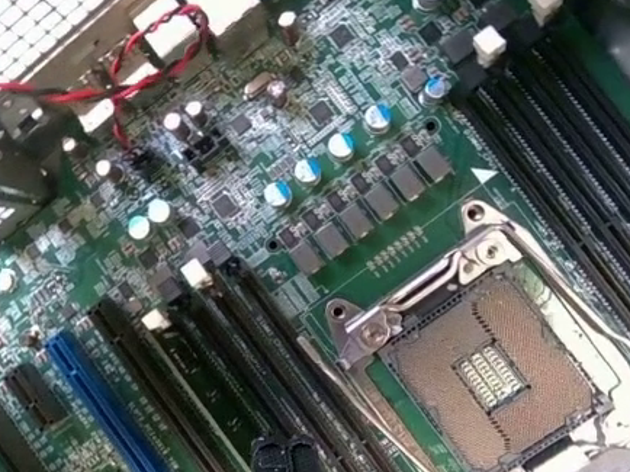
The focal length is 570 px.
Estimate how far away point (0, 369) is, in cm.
21.9
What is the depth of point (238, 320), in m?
0.198
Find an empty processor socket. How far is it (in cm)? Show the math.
Position in the image: (497, 379)
Endpoints: (438, 303), (545, 445)
Size in pixels = √((545 - 438)² + (445 - 303)²) = 178 px
Real size ≈ 5.8 cm
Depth = focal length × real size / size in pixels = 570 × 5.8 / 178 = 18.6 cm
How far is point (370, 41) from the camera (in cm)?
19.4
